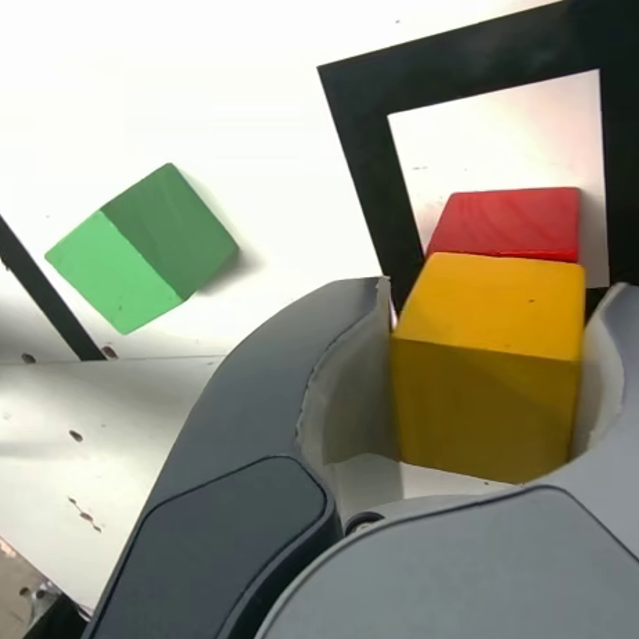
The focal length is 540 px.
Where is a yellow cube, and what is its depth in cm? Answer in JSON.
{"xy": [487, 338], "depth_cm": 10.7}
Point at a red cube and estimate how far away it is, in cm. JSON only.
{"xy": [508, 222], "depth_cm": 15.5}
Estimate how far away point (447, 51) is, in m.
0.152
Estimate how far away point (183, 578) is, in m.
0.062
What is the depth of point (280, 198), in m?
0.197
